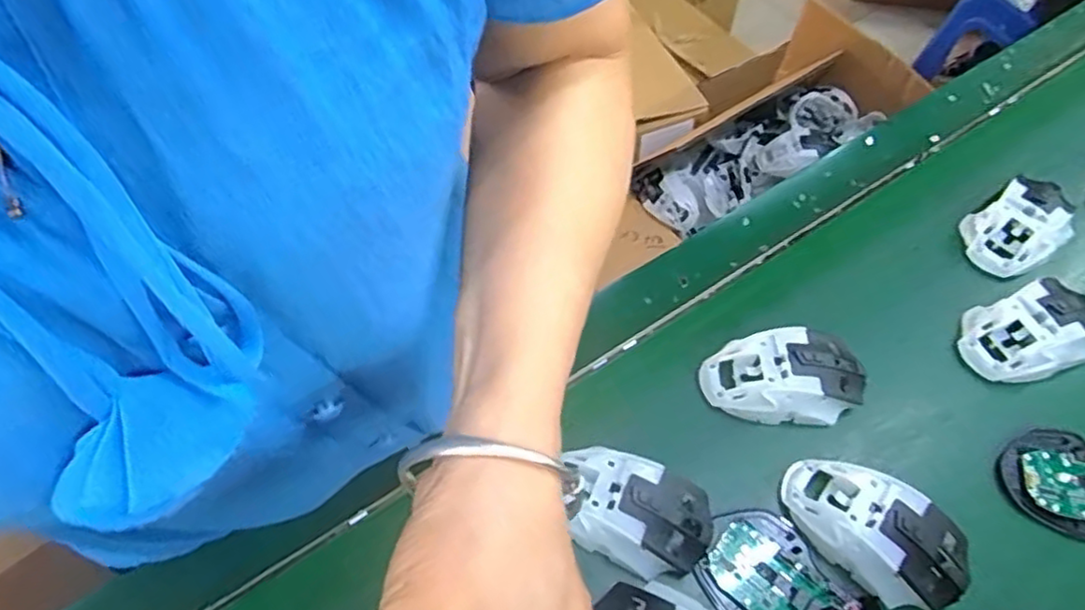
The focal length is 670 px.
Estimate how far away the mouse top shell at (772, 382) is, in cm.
49.5
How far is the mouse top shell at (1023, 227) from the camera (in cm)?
56.1
